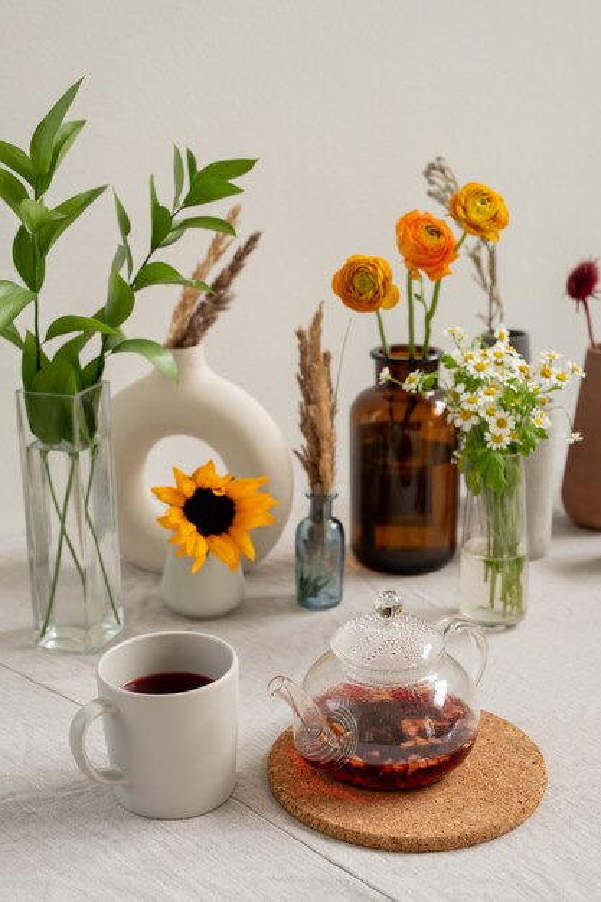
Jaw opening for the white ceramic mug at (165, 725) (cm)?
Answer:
I'd say 10.1 cm.
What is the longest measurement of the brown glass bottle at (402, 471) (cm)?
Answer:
About 18.0 cm, I think.
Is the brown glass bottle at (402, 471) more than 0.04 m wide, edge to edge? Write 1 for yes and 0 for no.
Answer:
1
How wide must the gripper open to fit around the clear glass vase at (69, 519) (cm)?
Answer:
It measures about 6.5 cm.
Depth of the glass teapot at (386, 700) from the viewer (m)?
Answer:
The camera is 1.235 m from the glass teapot at (386, 700).
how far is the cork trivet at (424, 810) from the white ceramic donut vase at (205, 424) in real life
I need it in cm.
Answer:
Roughly 43.4 cm in a straight line.
